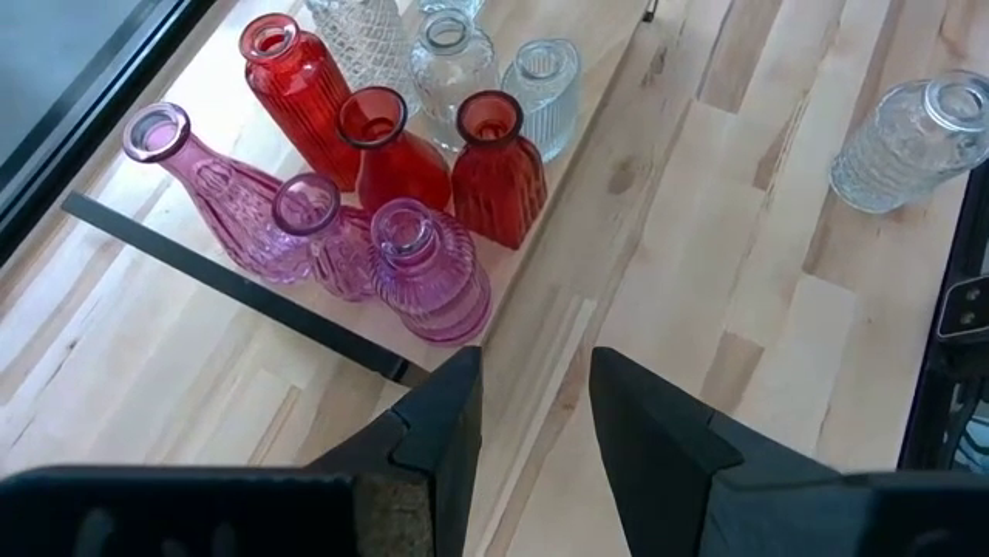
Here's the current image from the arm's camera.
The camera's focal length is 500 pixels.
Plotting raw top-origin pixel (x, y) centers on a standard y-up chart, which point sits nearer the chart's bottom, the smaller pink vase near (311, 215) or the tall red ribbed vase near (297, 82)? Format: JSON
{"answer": "the tall red ribbed vase"}
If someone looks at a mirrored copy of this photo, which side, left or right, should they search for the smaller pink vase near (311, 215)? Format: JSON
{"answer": "right"}
